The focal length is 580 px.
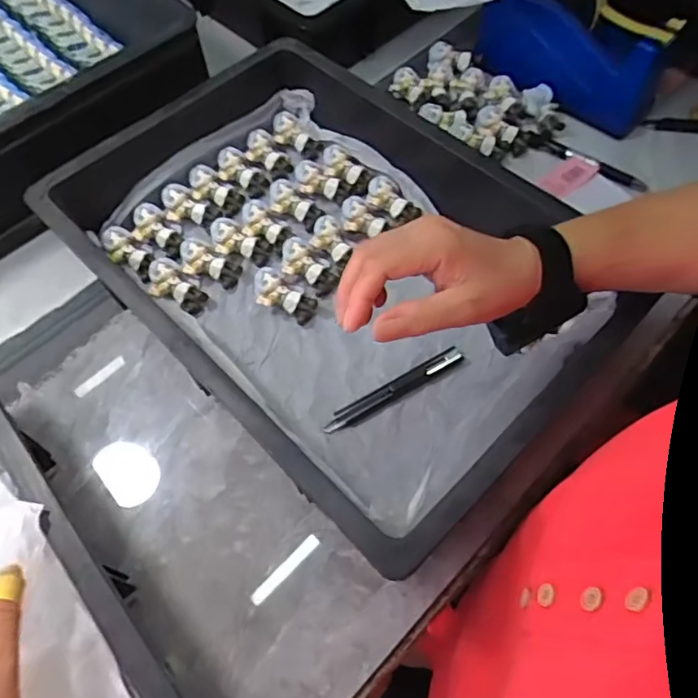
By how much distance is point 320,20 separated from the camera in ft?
1.883

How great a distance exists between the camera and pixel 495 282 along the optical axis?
13.32 inches

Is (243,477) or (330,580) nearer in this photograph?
(330,580)

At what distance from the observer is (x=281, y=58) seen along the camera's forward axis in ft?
1.830

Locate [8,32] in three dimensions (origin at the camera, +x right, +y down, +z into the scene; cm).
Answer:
(-40.3, -37.4, 68.3)

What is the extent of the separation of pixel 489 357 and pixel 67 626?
14.35 inches

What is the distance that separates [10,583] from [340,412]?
0.252 meters

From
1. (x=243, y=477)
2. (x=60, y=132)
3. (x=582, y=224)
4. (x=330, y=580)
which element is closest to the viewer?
(x=582, y=224)

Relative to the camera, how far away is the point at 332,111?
22.54 inches

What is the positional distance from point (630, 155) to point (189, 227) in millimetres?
440

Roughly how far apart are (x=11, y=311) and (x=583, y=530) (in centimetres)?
53.3

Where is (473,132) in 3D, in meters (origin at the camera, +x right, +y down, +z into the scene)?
(0.123, -0.213, 0.567)

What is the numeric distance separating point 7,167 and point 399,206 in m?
0.354

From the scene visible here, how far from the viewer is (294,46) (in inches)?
21.75

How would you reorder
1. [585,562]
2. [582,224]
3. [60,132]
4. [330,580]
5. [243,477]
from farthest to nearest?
[60,132]
[243,477]
[330,580]
[582,224]
[585,562]

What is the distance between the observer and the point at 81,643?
0.346 meters

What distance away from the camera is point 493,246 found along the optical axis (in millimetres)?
350

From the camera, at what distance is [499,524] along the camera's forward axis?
431 mm

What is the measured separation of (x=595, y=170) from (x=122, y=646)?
538 mm

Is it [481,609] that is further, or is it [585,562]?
[481,609]

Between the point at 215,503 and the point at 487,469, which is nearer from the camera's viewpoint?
the point at 487,469

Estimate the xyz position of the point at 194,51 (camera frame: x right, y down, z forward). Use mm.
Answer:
(-151, -290, 563)

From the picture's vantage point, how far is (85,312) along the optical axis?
54.7 centimetres
